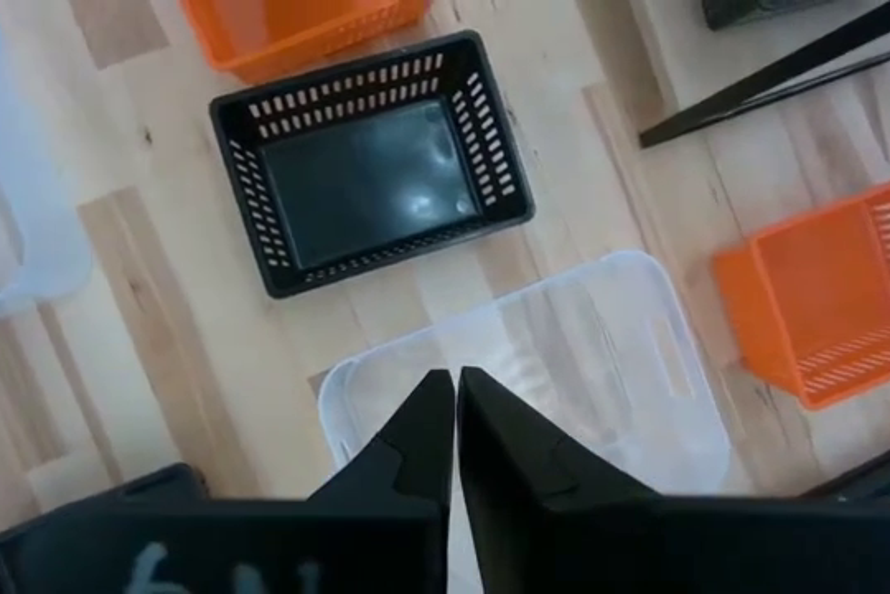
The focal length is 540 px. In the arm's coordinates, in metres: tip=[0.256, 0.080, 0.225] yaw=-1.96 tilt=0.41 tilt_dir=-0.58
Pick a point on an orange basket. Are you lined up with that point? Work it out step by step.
Orange basket: pixel (819, 279)
Where the gripper would land: (389, 343)
Error right in the image ≈ 0.307 m
Error up in the image ≈ 0.044 m
Image right, in the arm's axes = (cos(yaw), sin(yaw)) = (cos(-1.96), sin(-1.96)) = (-0.379, -0.925)
Image up, in the arm's axes = (-sin(yaw), cos(yaw)) = (0.925, -0.379)
Move = error right · image right + error up · image up = 0.307 · (-0.379, -0.925) + 0.044 · (0.925, -0.379) = (-0.076, -0.301) m
Target = tip + move = (0.256, 0.080) + (-0.076, -0.301) = (0.180, -0.221) m
Distance to move = √((-0.076)² + (-0.301)²) = 0.310 m
Lined up (within 0.02 m)? 0.310 ≥ 0.02, so no
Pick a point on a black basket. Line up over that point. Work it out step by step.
Black basket: pixel (370, 150)
Where the gripper would land: (389, 343)
Error right in the image ≈ -0.012 m
Error up in the image ≈ 0.125 m
Image right, in the arm's axes = (cos(yaw), sin(yaw)) = (cos(-1.96), sin(-1.96)) = (-0.379, -0.925)
Image up, in the arm's axes = (-sin(yaw), cos(yaw)) = (0.925, -0.379)
Move = error right · image right + error up · image up = -0.012 · (-0.379, -0.925) + 0.125 · (0.925, -0.379) = (0.120, -0.036) m
Target = tip + move = (0.256, 0.080) + (0.120, -0.036) = (0.376, 0.044) m
Distance to move = √(0.120² + (-0.036)²) = 0.125 m
Lined up before moving (within 0.02 m)? 0.125 ≥ 0.02, so no
